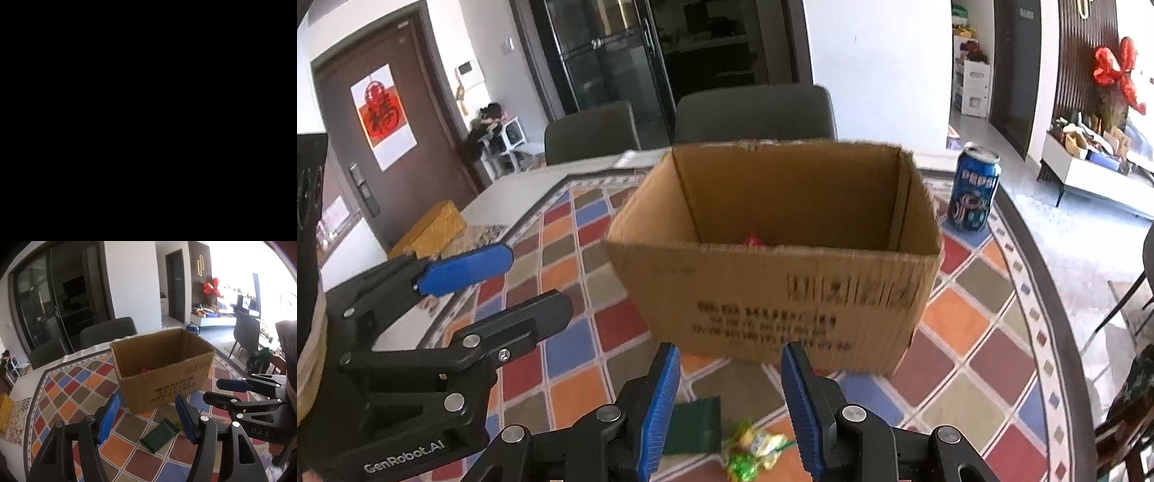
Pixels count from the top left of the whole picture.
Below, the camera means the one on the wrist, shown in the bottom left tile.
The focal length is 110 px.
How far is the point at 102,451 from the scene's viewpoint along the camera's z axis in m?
0.21

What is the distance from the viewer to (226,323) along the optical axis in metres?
2.28

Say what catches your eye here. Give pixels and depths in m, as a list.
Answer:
- box (167,378): 0.228 m
- flat dark green packet (159,434): 0.237 m

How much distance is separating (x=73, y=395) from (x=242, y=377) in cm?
66.2

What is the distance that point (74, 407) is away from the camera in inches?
12.41

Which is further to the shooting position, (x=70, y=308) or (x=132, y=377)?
(x=70, y=308)

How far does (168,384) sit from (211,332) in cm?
268.1

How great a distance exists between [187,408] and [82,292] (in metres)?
3.57

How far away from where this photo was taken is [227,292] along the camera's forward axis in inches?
78.52

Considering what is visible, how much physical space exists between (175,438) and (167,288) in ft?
12.02

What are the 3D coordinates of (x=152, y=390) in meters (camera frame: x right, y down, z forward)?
(0.010, 0.049, 0.237)

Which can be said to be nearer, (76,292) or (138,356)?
(138,356)

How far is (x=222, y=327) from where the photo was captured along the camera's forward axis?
253.3 cm

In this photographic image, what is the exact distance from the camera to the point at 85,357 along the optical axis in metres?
0.55

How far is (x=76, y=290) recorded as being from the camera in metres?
2.21

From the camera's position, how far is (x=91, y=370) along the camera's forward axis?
457mm

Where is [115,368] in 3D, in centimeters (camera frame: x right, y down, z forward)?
(-6.0, 0.3, 21.2)
